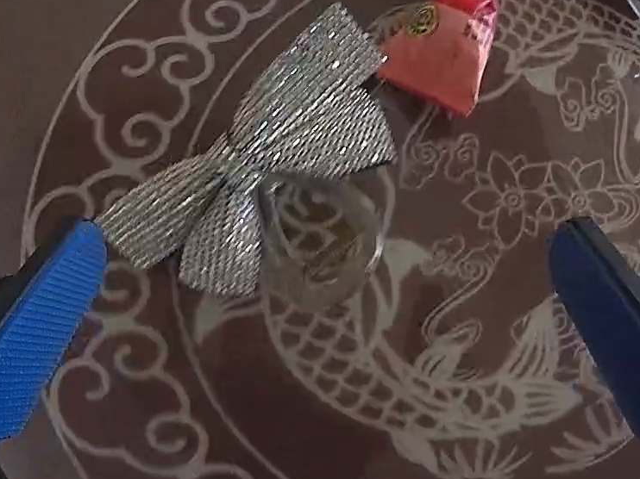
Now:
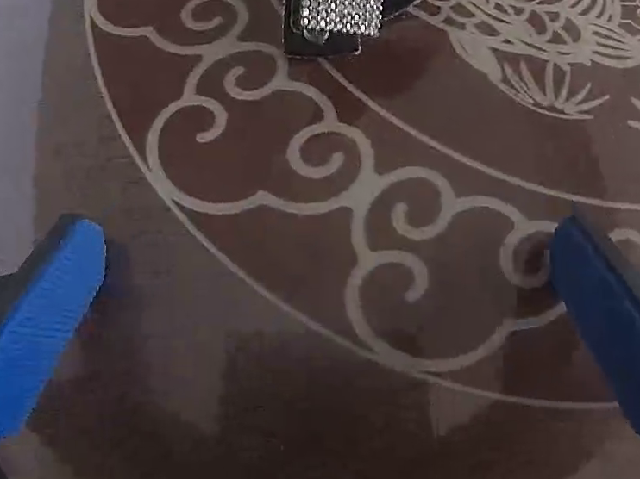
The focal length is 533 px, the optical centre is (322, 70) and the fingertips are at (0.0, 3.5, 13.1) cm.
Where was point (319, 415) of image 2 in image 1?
out of view
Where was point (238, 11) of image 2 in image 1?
[198, 435]
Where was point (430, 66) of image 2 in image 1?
[372, 467]
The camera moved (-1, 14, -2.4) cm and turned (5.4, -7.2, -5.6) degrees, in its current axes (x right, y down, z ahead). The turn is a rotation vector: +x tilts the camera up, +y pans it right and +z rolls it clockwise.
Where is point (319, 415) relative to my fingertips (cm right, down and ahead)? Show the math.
Same point in image 1: out of view, so can't triangulate
Estimated depth ≈ 9.5 cm
Right of the camera ≈ -0.1 cm
Down from the camera ≈ 7.3 cm
From the fingertips = (right, down, depth) − fingertips = (-0.1, 7.3, 9.5) − (0.0, 3.5, 13.1) = (-0.1, 3.8, -3.6) cm
Would closing now pinch that exact spot? no
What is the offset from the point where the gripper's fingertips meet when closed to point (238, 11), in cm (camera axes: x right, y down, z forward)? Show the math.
Same point in image 1: (198, 435)
Lens distortion: too large to triangulate
Estimated depth ≈ 15.3 cm
Right of the camera = (x − centre x) × depth / focal length = (238 − 322) × 15.3 / 533 = -2.4 cm
Down from the camera = (y − centre y) × depth / focal length = (11 − 70) × 15.3 / 533 = -1.7 cm
From the fingertips = (right, down, depth) − fingertips = (-2.4, -1.7, 15.3) − (0.0, 3.5, 13.1) = (-2.4, -5.2, 2.2) cm
Would closing now pinch that exact spot? no
